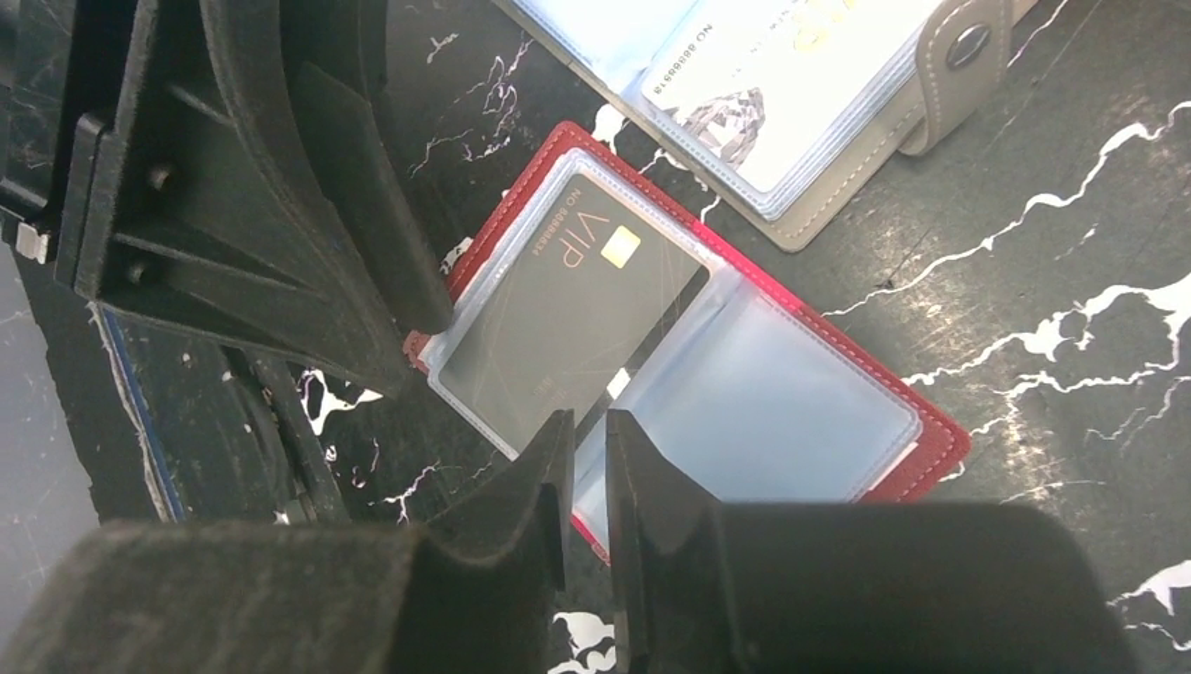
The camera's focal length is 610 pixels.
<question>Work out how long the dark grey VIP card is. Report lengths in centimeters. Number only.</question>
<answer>8.4</answer>
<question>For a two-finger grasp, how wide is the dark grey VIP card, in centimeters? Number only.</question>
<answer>5.0</answer>
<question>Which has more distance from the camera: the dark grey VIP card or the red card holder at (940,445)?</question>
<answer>dark grey VIP card</answer>
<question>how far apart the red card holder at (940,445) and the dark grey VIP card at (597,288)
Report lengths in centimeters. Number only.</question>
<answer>10.6</answer>
